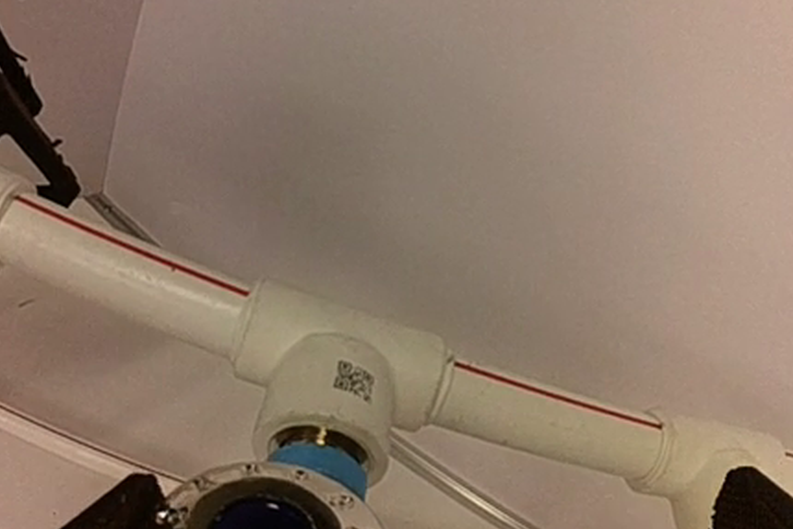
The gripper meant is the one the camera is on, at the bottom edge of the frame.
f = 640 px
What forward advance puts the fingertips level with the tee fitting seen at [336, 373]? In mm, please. ~73 millimeters
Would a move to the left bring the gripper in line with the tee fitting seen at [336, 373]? Yes
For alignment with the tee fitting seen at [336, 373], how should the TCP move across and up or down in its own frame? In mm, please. Left: 33 millimeters, down: 37 millimeters
